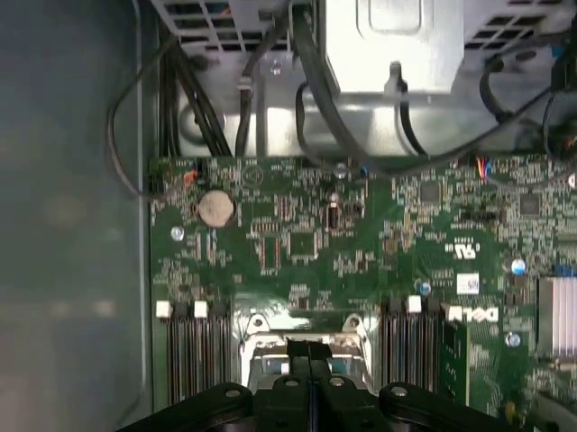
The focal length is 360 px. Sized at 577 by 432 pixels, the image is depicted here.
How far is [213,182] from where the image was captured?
21.0 centimetres

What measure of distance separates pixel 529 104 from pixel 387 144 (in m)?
0.076

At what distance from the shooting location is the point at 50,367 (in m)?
0.127

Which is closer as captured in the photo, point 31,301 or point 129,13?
point 31,301

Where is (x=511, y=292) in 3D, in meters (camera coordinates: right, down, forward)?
(0.133, 0.042, 0.209)

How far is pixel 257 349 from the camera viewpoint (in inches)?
7.82

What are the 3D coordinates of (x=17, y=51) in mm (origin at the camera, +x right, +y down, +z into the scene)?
(-86, -54, 112)

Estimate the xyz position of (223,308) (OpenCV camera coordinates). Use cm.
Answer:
(-3.5, 4.8, 19.5)

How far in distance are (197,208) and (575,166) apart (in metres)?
0.219

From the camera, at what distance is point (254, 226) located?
0.689ft

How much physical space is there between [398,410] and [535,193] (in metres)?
0.171

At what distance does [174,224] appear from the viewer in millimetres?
211

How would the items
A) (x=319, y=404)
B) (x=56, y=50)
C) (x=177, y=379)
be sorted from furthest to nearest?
(x=177, y=379) → (x=56, y=50) → (x=319, y=404)

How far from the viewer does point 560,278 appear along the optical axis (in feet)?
0.668

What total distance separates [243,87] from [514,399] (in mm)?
248

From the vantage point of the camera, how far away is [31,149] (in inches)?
4.63

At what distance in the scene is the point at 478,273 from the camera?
0.209 metres

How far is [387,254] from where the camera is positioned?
0.689ft

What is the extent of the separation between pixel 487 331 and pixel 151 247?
20.5cm

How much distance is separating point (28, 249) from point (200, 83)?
15.0cm

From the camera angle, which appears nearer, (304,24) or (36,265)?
(36,265)

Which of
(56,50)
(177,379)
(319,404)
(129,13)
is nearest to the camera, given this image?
(319,404)
